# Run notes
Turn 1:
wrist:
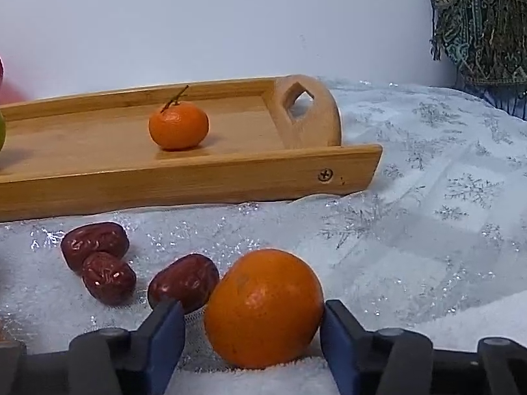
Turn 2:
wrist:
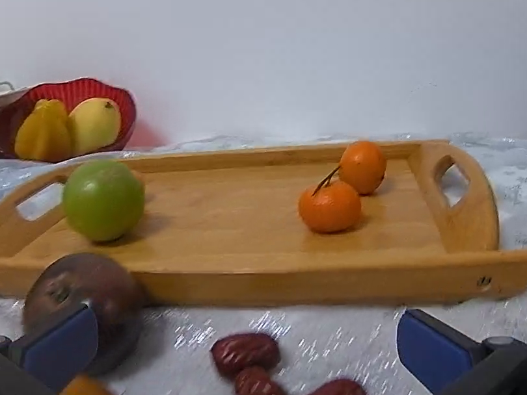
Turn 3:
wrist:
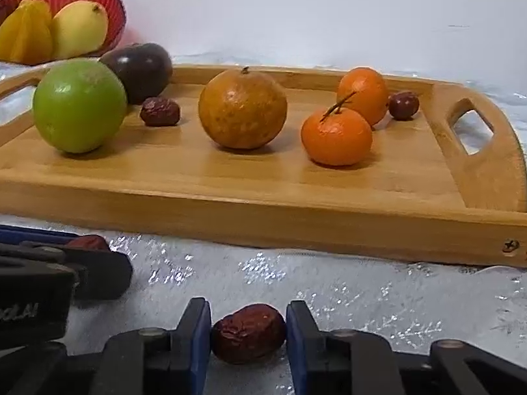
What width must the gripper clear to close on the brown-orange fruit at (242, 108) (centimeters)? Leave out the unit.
5.4
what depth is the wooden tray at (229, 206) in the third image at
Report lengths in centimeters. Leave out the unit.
20.7
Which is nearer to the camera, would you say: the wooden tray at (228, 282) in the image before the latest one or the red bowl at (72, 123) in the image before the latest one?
wooden tray
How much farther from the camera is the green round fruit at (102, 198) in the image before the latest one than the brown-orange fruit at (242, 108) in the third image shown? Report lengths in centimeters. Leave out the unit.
4.1
